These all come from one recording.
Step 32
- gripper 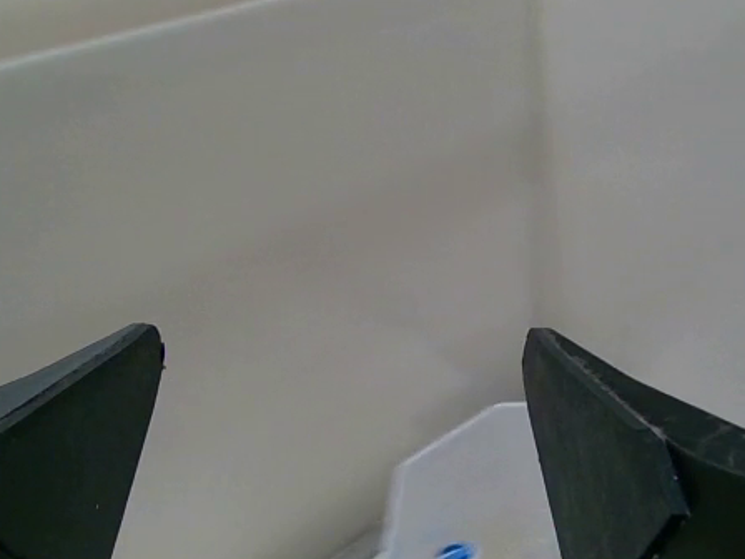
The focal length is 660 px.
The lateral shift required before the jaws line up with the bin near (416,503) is 39 millimetres right.
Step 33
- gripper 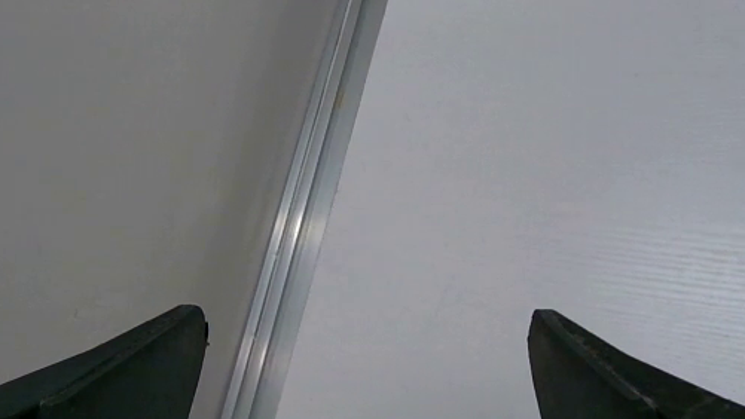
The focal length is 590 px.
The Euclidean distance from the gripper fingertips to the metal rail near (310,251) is 317 millimetres.
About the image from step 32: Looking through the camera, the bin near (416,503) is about 409 millimetres away.
